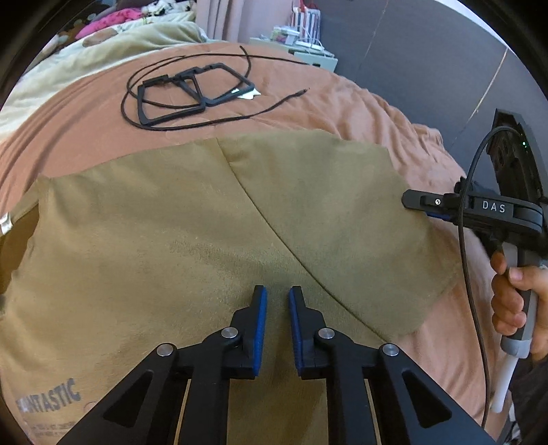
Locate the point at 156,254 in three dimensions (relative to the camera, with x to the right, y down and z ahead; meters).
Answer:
(-0.069, 0.010, 0.109)

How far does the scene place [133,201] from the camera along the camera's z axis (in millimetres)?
125

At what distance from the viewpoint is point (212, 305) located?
0.334 ft

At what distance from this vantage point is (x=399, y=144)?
249 mm

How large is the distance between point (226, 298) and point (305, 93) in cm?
31.9

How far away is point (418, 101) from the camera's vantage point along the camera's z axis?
0.775 meters

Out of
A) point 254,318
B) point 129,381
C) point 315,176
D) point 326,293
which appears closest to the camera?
point 129,381

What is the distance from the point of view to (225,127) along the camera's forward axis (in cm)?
19.7

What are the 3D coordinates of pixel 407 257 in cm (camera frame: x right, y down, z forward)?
(10.2, 1.6, 14.1)

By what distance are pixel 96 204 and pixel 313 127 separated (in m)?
0.230

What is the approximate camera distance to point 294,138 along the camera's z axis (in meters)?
0.191

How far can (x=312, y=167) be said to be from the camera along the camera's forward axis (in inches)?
6.77

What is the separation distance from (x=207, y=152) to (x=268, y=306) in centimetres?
13.5

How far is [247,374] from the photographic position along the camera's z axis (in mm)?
64

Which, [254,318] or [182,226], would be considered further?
[182,226]

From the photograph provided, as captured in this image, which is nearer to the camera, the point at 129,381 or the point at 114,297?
the point at 129,381

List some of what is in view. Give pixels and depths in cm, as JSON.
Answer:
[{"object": "olive t-shirt", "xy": [191, 219], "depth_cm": 12.6}]

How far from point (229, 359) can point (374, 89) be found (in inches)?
55.36
